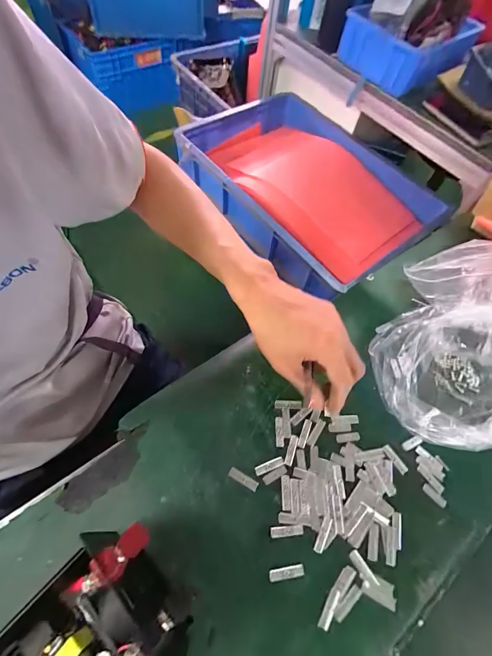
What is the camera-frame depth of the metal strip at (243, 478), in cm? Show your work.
Edges: (229, 471), (257, 488)
True size parallel to the image plane ≈ 3.2 cm
Size in the image = √((257 − 229)² + (488 − 471)²) = 33 px
Focal length ≈ 310 px
Depth = focal length × true size / size in the image = 310 × 3.2 / 33 = 30.1 cm
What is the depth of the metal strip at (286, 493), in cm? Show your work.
Edges: (285, 474), (286, 512)
True size parallel to the image plane ≈ 3.6 cm
Size in the image = √((286 − 285)² + (512 − 474)²) = 38 px
Depth = focal length × true size / size in the image = 310 × 3.6 / 38 = 29.4 cm
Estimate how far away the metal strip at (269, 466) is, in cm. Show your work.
Edges: (255, 473), (283, 460)
True size parallel to the image plane ≈ 3.2 cm
Size in the image = √((283 − 255)² + (473 − 460)²) = 31 px
Depth = focal length × true size / size in the image = 310 × 3.2 / 31 = 32.0 cm
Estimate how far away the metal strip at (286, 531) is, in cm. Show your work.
Edges: (269, 533), (303, 530)
True size parallel to the image plane ≈ 3.1 cm
Size in the image = √((303 − 269)² + (533 − 530)²) = 34 px
Depth = focal length × true size / size in the image = 310 × 3.1 / 34 = 28.3 cm
